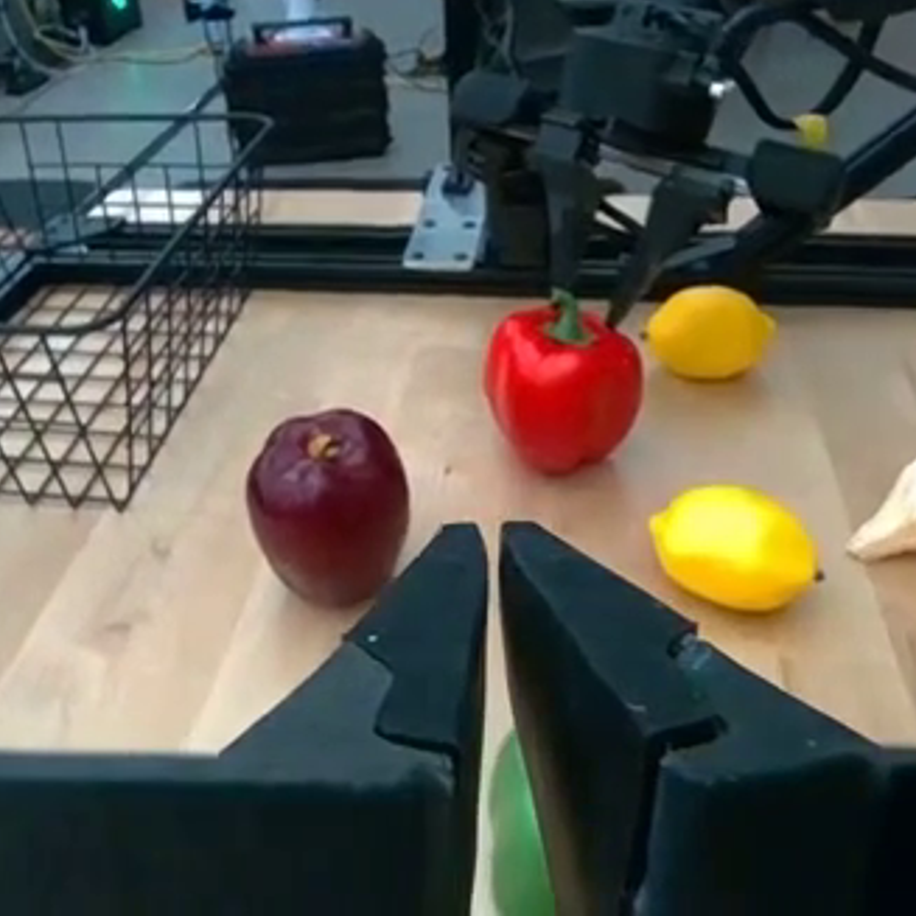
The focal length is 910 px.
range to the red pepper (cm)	43.5
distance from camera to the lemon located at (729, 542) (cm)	37.8
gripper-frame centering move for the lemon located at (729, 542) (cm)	right by 12.5, down by 12.1
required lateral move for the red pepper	right
